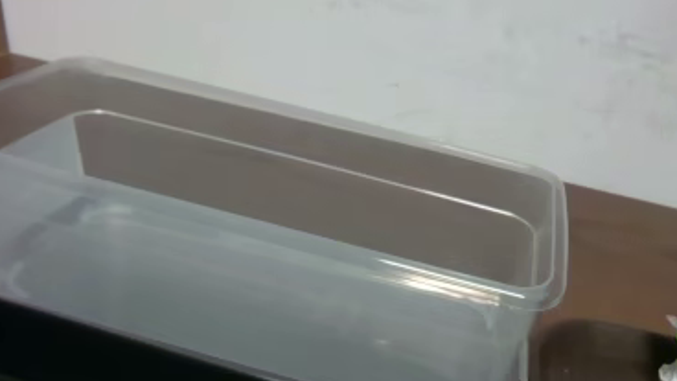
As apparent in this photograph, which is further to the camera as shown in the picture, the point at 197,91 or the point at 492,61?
the point at 492,61

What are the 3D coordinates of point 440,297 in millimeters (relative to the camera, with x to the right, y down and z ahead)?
(49, 50, 276)

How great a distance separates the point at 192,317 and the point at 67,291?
0.237 ft

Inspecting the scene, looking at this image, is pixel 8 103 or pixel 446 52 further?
pixel 446 52

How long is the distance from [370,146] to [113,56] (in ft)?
1.426

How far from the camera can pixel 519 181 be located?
35.9 centimetres

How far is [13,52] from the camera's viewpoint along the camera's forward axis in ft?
2.434

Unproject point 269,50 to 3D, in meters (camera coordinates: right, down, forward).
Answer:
(-0.067, -0.143, 0.646)

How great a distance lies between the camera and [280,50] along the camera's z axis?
0.642 m

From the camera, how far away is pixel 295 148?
405 mm

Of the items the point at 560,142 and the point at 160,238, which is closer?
the point at 160,238

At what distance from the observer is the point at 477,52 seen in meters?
0.578

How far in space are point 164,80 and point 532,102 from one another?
345mm

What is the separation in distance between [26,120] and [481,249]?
285 mm

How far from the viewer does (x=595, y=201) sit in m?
0.564

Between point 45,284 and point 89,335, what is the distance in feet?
0.257

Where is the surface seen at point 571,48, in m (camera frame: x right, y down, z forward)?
(0.220, -0.134, 0.548)

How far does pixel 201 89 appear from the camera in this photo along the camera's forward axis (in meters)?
0.414

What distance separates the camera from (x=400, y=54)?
23.77 inches

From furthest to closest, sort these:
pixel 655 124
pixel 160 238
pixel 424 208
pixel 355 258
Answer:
pixel 655 124 → pixel 424 208 → pixel 160 238 → pixel 355 258

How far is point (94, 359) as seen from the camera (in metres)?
0.297

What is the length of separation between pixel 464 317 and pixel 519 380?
8.4cm

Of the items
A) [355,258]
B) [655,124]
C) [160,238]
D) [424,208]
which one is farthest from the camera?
[655,124]
